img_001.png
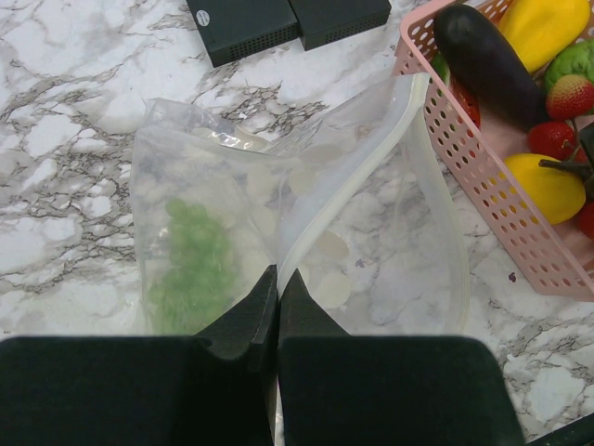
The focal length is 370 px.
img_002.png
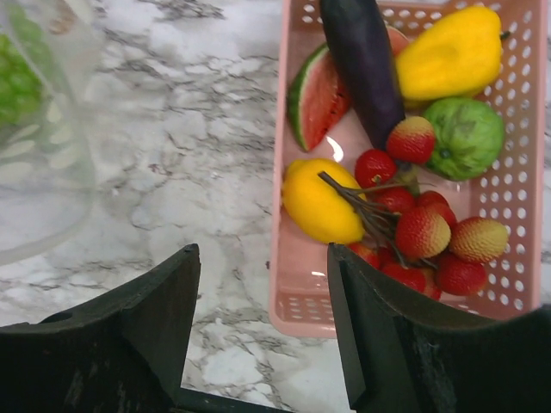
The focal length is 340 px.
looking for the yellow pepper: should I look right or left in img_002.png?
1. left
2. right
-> 2
